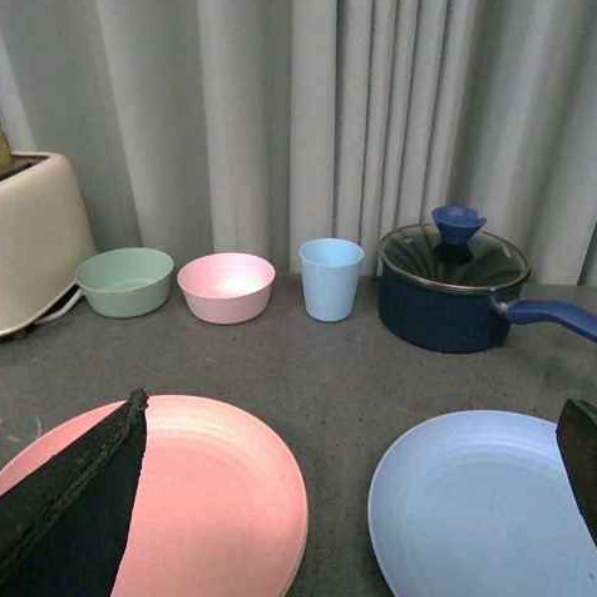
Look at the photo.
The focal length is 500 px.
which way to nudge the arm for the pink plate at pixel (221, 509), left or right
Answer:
Left
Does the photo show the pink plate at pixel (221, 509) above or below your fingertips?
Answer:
Below
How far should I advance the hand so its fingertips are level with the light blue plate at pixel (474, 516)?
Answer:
Approx. 165 mm
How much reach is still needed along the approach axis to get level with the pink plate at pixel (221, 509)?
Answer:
Approx. 163 mm
